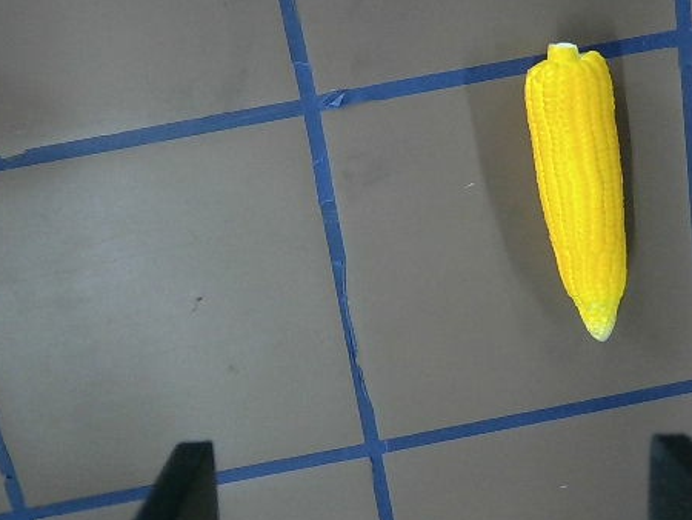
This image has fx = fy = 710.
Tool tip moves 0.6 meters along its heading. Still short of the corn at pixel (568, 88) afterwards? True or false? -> False.
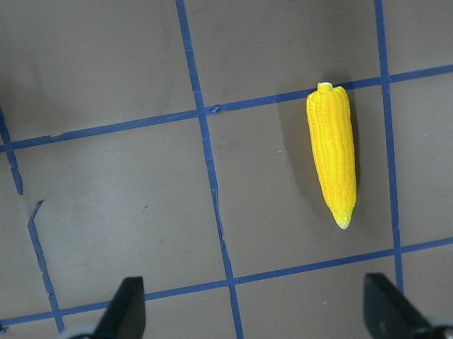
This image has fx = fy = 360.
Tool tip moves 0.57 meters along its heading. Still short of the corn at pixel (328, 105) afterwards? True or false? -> False.
